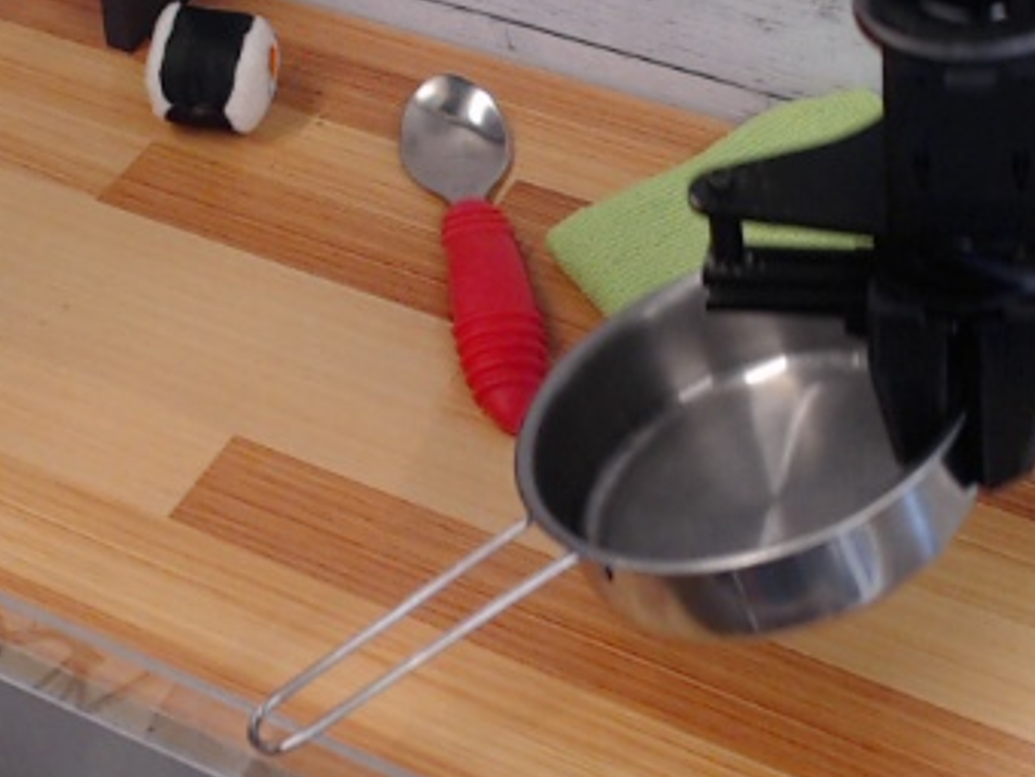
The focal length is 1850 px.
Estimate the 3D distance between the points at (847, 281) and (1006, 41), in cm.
7.1
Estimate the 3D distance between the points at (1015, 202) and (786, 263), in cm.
4.9
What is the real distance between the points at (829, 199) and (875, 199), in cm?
0.8
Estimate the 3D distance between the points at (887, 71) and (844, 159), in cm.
3.9
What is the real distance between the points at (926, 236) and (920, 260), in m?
0.02
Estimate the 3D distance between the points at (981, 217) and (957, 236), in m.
0.005
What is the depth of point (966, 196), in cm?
32.0
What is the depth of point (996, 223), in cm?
32.3
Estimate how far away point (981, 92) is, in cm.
30.5
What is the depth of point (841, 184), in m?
0.34
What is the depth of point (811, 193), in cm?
34.0
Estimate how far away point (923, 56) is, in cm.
29.4
